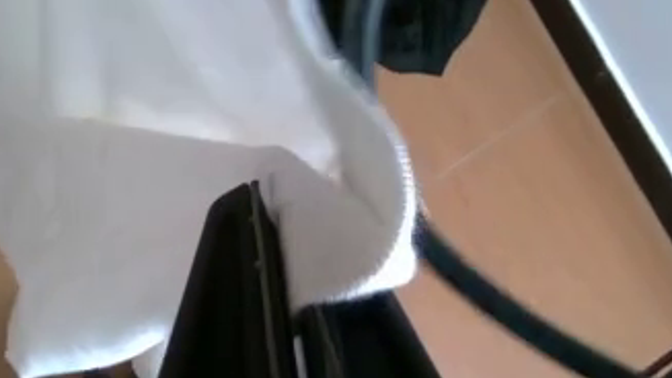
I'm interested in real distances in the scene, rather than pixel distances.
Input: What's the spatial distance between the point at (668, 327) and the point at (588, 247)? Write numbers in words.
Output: Twenty-seven centimetres.
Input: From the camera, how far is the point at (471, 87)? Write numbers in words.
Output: One hundred fifty-six centimetres.
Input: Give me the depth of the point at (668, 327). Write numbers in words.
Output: One hundred sixty-three centimetres.
